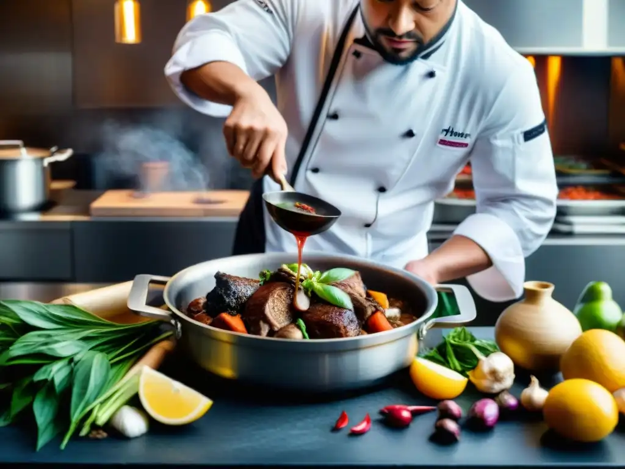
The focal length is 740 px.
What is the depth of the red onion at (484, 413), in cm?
105.2
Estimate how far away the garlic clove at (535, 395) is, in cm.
110.4
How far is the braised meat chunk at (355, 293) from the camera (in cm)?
124.3
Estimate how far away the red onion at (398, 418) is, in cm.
105.9
